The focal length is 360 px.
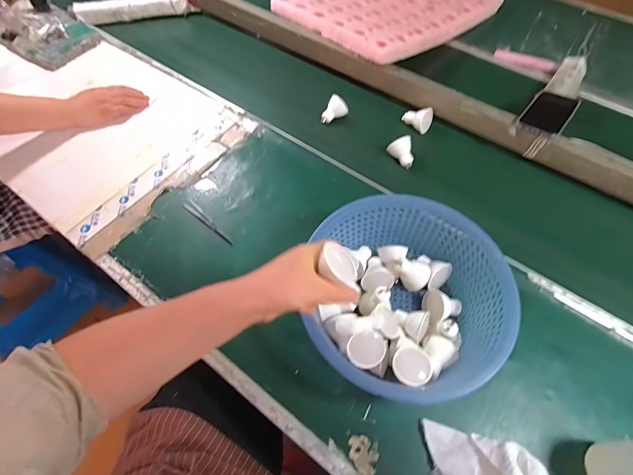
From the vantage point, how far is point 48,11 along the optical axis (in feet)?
2.982

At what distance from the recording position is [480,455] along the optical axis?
442 millimetres

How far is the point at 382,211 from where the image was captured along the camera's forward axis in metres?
0.557

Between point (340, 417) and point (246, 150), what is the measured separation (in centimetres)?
50.9

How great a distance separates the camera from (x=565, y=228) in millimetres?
763

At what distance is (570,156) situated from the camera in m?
0.669

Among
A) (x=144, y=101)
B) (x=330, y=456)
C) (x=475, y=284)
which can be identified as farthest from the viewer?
(x=144, y=101)

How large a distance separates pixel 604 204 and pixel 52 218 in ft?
3.319

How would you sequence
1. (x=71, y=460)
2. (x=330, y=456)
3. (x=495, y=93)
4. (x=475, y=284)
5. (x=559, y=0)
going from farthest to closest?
(x=559, y=0)
(x=495, y=93)
(x=475, y=284)
(x=330, y=456)
(x=71, y=460)

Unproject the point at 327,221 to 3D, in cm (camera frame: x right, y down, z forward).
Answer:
(1.5, -2.4, 52.6)

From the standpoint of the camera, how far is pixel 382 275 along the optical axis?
555 millimetres

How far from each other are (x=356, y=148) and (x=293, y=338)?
1.448ft

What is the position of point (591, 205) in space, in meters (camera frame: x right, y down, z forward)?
(0.534, -0.063, 0.721)

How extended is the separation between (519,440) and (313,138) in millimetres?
631

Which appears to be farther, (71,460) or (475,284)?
(475,284)

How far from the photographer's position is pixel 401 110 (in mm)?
784

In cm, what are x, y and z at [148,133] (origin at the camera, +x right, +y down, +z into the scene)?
(-35.0, -21.7, 74.2)

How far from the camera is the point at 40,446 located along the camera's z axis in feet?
0.865

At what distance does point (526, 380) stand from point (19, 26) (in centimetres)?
130.7

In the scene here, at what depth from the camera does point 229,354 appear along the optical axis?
49.9cm

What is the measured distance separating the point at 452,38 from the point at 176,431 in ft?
3.304

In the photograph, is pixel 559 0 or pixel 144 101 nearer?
pixel 144 101

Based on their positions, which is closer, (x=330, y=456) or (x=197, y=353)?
(x=197, y=353)
